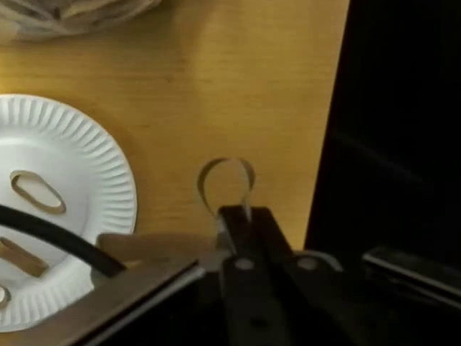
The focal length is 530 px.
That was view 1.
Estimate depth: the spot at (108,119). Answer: 46.2 cm
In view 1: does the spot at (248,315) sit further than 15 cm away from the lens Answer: nope
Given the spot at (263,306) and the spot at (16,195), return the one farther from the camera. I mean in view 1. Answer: the spot at (16,195)
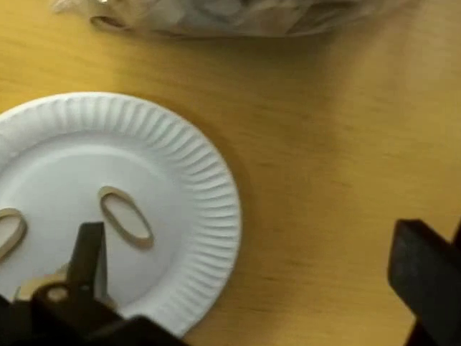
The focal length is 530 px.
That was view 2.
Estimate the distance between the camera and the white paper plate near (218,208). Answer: 39.9 cm
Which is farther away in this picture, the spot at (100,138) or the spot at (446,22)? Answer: the spot at (446,22)
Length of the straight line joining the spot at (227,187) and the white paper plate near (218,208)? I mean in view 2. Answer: 1.9 cm
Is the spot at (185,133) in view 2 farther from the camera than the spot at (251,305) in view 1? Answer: yep
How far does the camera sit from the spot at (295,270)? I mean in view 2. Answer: 45.1 cm
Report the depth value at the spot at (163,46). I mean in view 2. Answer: 34.8 cm
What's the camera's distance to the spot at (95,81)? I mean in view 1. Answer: 44.5 cm
